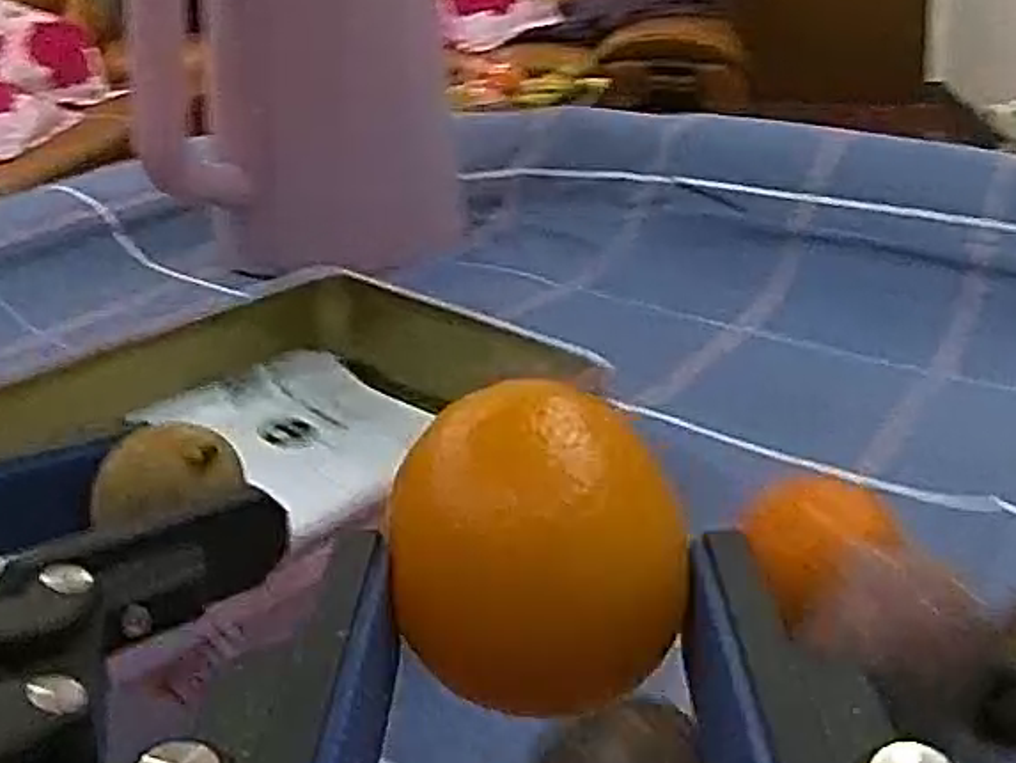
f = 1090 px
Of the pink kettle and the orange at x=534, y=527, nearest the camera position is the orange.
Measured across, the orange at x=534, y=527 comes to 3.2 centimetres.
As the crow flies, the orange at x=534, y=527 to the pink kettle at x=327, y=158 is 44.9 centimetres.
